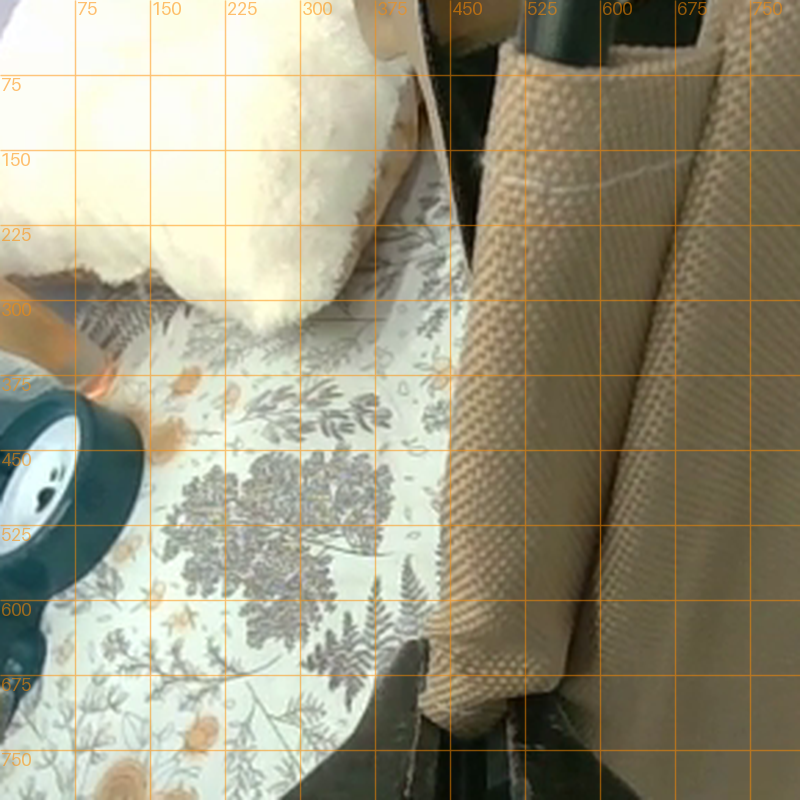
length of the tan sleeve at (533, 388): 6 cm
